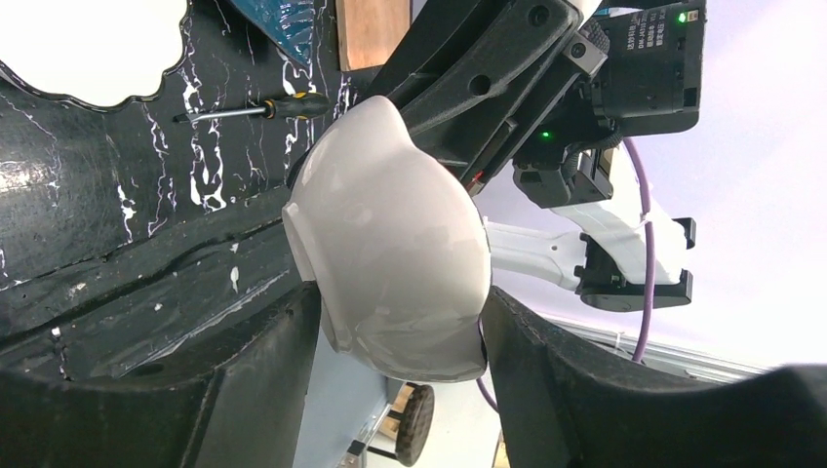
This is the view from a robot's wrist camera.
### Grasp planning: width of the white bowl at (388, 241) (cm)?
4.9

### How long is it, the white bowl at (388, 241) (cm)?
8.7

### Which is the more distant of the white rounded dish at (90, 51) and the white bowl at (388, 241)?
white rounded dish

